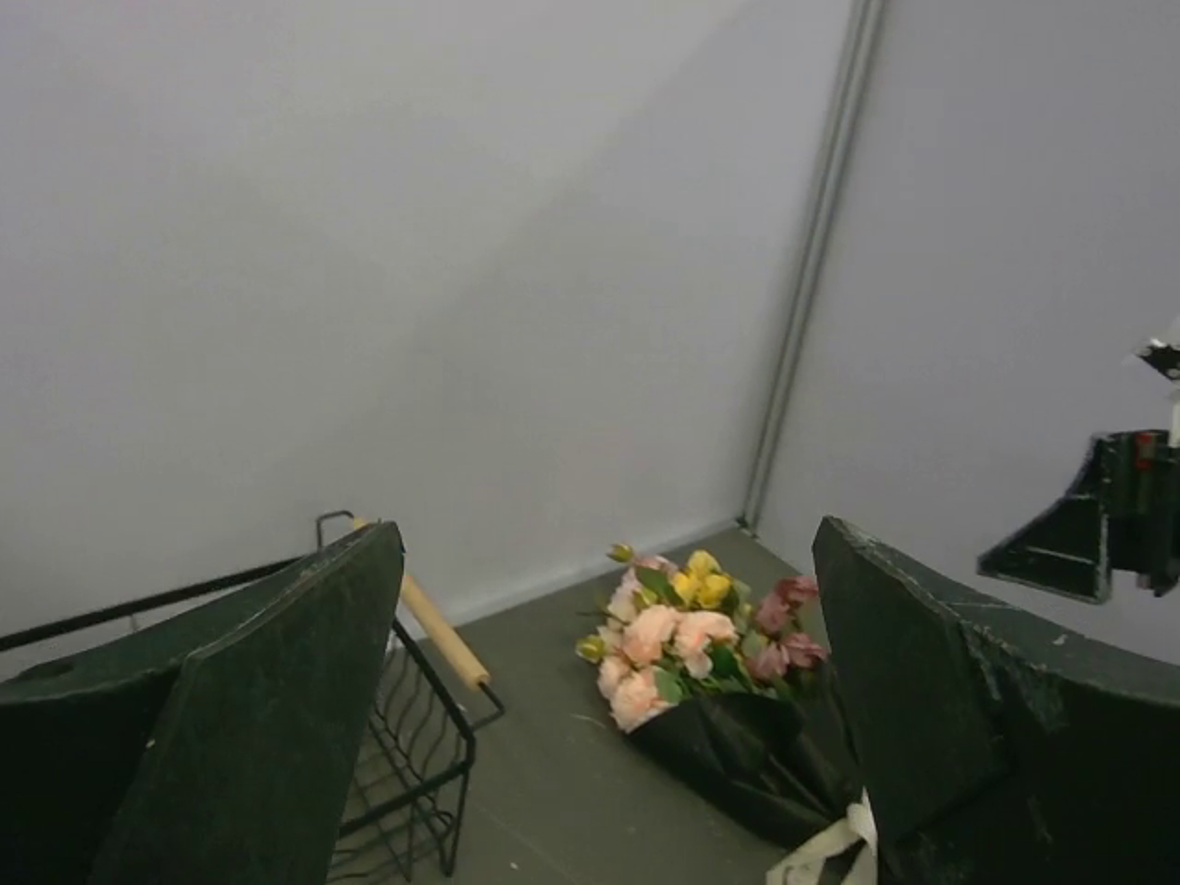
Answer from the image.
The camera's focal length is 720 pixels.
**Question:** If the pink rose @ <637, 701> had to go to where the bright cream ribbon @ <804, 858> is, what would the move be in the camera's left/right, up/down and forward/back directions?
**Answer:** 141 millimetres to the right, 98 millimetres down, 113 millimetres back

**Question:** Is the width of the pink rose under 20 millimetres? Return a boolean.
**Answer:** false

